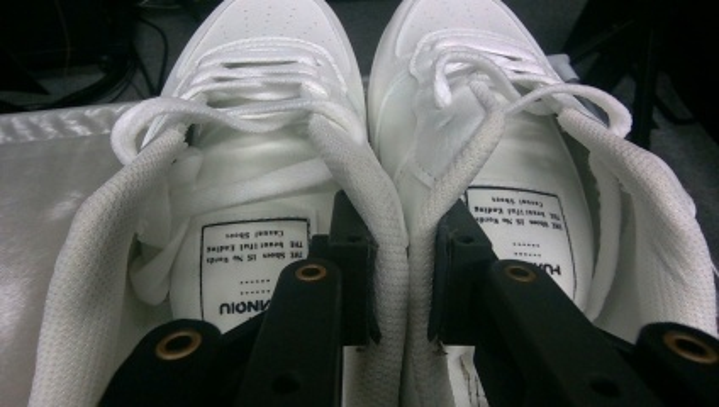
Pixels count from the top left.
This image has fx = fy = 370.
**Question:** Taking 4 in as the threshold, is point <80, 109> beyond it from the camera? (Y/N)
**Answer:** Y.

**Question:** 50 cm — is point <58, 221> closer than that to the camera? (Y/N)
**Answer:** Y.

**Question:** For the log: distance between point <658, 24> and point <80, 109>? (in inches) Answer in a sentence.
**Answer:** The 3D distance between point <658, 24> and point <80, 109> comes to 57 in.

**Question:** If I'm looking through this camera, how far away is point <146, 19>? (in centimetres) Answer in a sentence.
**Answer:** Looking through the camera, point <146, 19> is about 152 cm away.

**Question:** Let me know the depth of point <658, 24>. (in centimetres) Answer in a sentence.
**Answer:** From the viewpoint of this photo, point <658, 24> is 109 cm away.

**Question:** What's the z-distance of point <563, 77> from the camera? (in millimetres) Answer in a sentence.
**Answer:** Along the camera's viewing axis, point <563, 77> is 266 mm out.

